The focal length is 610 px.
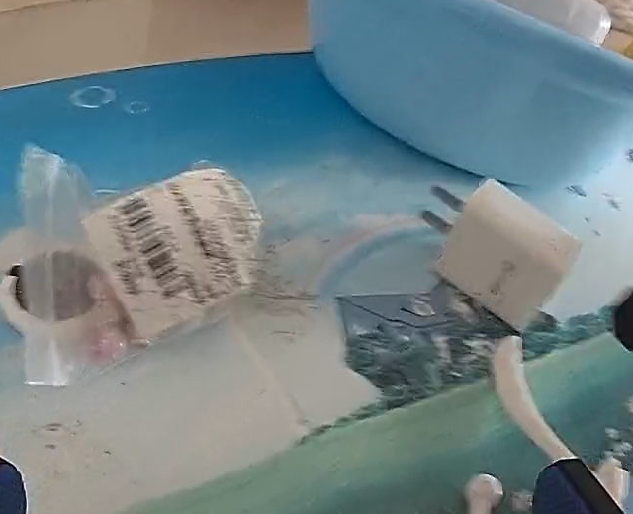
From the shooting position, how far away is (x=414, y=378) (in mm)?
196

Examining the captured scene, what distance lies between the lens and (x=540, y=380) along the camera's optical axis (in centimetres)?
20.9

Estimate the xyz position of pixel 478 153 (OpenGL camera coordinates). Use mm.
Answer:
(75, 48, -271)

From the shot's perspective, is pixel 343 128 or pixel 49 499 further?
pixel 343 128

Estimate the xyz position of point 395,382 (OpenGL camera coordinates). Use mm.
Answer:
(26, -40, -193)

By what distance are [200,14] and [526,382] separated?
1.59 metres

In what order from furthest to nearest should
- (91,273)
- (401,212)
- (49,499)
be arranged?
1. (401,212)
2. (91,273)
3. (49,499)

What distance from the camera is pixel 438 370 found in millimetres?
201

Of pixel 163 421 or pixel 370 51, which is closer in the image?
pixel 163 421

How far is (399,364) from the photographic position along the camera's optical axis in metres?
0.20

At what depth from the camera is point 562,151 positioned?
0.26 meters

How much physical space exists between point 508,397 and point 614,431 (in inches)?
1.87

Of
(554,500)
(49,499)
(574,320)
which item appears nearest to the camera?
(554,500)

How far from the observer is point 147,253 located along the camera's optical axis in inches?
6.46

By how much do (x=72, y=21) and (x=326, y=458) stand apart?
153.8 cm

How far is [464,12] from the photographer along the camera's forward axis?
201mm

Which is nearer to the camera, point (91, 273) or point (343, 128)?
point (91, 273)

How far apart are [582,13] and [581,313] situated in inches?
4.86

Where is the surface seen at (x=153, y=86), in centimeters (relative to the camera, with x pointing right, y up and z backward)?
(-8.0, 8.5, -28.6)

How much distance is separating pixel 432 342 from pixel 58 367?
124 mm

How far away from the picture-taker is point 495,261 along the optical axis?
0.21 metres

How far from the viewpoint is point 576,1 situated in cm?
20.7

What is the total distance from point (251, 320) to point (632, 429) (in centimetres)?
14.8
